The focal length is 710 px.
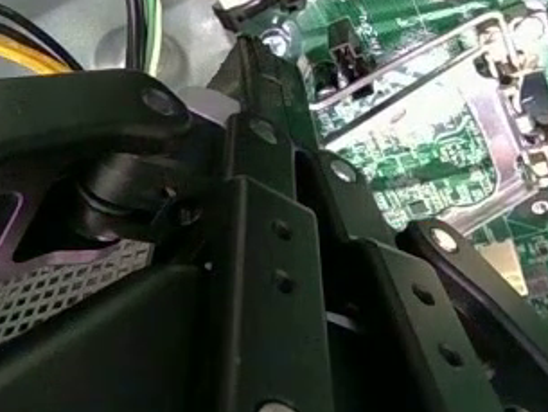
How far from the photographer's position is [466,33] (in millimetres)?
167

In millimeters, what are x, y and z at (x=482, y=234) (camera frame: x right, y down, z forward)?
(59, 8, 212)

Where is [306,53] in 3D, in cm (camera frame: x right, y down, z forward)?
(0.8, -3.7, 17.3)

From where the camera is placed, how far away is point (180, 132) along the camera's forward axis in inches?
4.36

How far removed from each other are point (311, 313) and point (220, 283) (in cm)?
1.1

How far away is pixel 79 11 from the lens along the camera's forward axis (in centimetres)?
17.9

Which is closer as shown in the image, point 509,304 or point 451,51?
point 509,304

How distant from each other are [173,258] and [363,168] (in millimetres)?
104

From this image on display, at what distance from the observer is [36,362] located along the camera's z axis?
0.221 ft

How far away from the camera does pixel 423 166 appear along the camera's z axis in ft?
0.643

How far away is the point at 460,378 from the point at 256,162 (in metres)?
0.044

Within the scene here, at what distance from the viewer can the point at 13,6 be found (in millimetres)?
179

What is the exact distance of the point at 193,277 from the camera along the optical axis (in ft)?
0.293

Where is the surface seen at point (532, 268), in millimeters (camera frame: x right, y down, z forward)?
(75, 18, 220)

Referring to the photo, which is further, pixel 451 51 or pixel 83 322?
pixel 451 51

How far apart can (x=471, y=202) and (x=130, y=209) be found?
0.120 m

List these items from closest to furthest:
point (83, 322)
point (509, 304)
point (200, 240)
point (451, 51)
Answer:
point (83, 322)
point (200, 240)
point (509, 304)
point (451, 51)

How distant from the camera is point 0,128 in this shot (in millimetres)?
87

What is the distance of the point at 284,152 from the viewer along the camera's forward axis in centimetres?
12.1

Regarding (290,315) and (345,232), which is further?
(345,232)

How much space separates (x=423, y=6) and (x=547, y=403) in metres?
0.093

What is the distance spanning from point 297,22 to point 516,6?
0.049 m

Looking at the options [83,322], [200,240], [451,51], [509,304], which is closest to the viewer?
[83,322]
